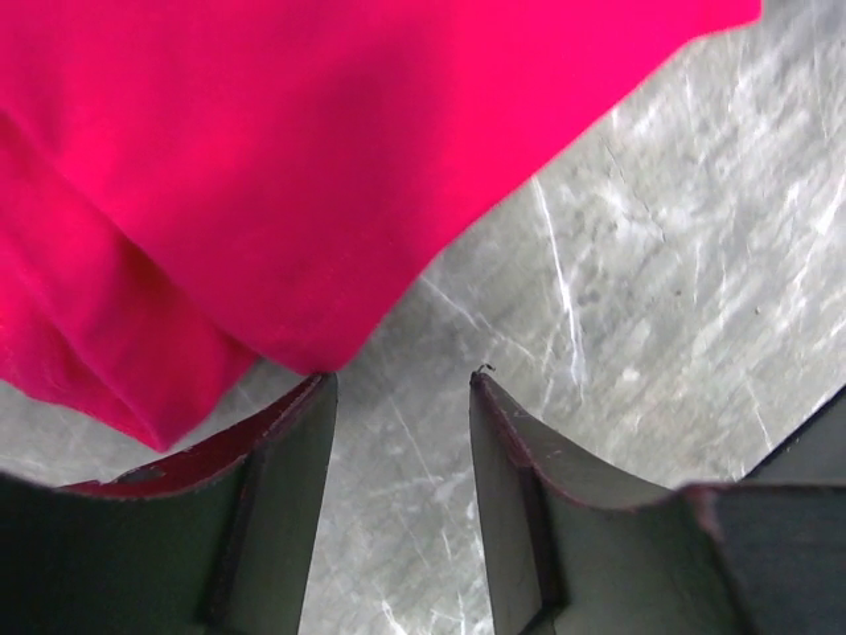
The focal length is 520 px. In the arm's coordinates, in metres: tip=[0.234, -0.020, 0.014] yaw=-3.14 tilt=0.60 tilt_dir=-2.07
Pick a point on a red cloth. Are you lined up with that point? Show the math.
Red cloth: at (233, 175)
Going straight down, the gripper lands at: (391, 367)
Gap right in the picture ≈ -0.039 m
Gap up in the picture ≈ 0.059 m
Picture right, in the arm's axes = (cos(yaw), sin(yaw)) = (cos(-3.14), sin(-3.14)) = (-1.000, -0.002)
Picture up, in the arm's axes = (-sin(yaw), cos(yaw)) = (0.002, -1.000)
Move = gap right · picture right + gap up · picture up = -0.039 · (-1.000, -0.002) + 0.059 · (0.002, -1.000) = (0.039, -0.059) m
Target = tip + move = (0.234, -0.020) + (0.039, -0.059) = (0.273, -0.079) m
Distance to move = √(0.039² + (-0.059)²) = 0.071 m
Lined up (within 0.02 m)? 0.071 ≥ 0.02, so no
